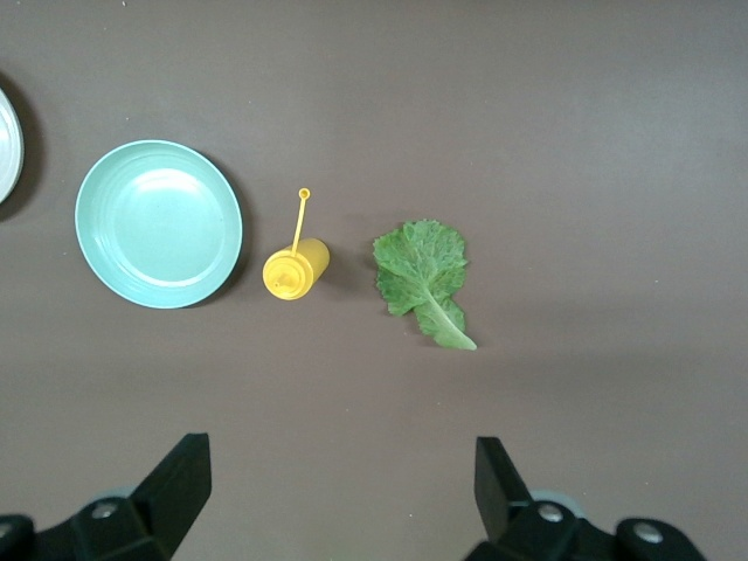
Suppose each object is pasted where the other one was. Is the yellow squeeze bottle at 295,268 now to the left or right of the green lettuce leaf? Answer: Right
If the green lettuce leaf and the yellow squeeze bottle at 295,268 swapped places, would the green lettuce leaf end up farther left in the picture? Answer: Yes
